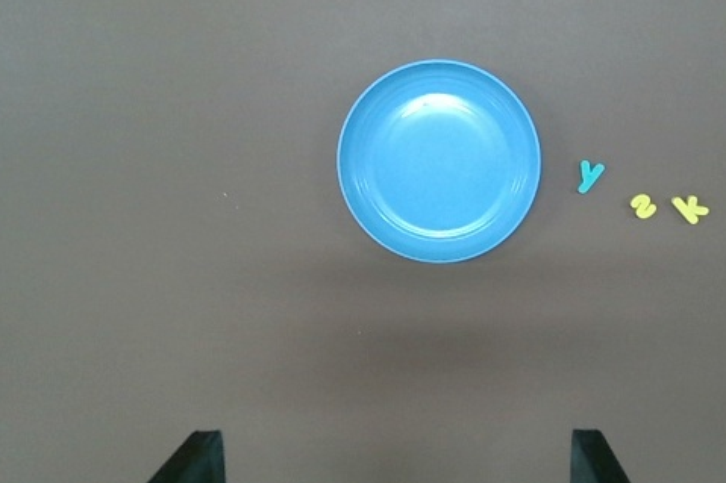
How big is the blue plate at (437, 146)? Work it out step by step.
Real size ≈ 19.7 cm
Edges: (366, 89), (510, 232)
Size in pixels = √((510 - 366)² + (232 - 89)²) = 203 px
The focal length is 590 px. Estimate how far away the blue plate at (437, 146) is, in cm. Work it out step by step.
Distance = focal length · real size / size in pixels = 590 · 19.7 / 203 = 57.3 cm
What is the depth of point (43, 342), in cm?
64.8
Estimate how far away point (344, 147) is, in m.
0.573
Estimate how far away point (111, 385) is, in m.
0.653
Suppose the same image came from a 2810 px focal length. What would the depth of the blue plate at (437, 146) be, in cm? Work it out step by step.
Distance = focal length · real size / size in pixels = 2810 · 19.7 / 203 = 272.7 cm
